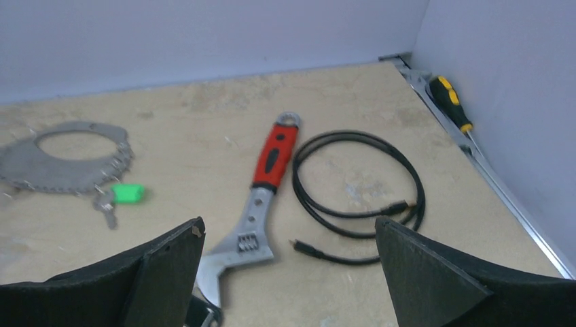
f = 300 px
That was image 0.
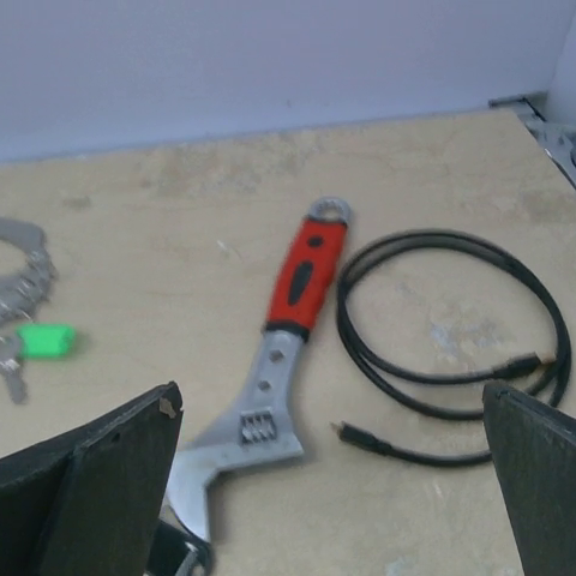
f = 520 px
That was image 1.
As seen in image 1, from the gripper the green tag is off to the left.
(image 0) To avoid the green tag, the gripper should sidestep right.
